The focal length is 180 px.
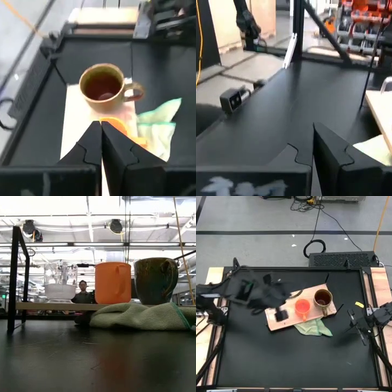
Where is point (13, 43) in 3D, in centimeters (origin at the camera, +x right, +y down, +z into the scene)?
(-110.3, -70.5, 221.5)

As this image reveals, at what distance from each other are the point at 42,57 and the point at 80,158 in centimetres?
72.9

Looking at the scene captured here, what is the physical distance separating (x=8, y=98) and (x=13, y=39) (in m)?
0.899

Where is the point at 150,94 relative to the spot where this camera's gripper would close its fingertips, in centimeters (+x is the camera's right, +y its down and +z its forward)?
(15.1, -2.9, 42.1)

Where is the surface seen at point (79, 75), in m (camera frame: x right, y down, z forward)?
(-0.067, -0.079, 0.617)

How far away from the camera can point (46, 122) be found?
55.3 centimetres

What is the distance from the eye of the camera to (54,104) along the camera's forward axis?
0.582 meters

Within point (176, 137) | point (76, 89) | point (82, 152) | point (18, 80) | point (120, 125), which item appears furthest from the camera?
point (18, 80)

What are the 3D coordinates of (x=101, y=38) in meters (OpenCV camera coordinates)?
(0.010, -0.225, 0.677)

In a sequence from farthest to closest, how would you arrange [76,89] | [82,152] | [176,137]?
[76,89]
[176,137]
[82,152]

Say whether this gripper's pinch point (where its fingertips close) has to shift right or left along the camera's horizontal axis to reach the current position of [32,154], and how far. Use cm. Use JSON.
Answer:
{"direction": "left", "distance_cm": 19.8}

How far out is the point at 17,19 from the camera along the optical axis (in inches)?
97.43

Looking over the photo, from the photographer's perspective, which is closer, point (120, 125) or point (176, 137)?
point (120, 125)

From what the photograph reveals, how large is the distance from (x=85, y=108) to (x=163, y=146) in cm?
22.1

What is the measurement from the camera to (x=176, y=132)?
468 millimetres

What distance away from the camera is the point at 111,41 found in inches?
26.13

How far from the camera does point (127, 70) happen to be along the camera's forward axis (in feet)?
1.926

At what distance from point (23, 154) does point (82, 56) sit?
392mm

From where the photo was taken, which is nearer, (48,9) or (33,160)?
(33,160)

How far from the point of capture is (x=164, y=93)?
526mm

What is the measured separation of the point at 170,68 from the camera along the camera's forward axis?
561mm

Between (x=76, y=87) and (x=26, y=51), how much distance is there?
1.850 m

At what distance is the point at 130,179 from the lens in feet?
0.185

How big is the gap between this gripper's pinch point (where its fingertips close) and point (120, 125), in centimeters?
26.9

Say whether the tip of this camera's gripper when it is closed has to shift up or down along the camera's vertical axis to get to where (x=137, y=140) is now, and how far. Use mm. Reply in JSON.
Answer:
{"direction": "down", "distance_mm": 80}

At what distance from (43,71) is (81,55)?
0.152 meters
